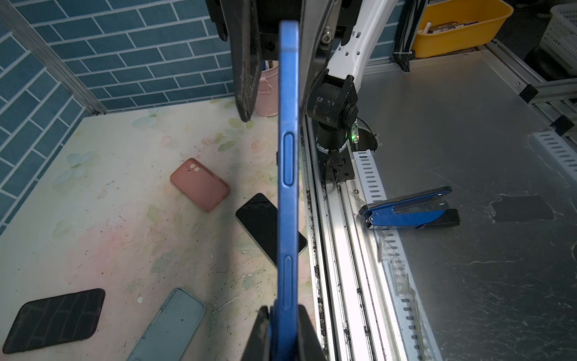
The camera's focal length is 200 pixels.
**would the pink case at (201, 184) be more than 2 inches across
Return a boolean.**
True

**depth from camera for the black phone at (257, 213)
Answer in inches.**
16.0 inches

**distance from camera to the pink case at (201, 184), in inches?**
18.5 inches

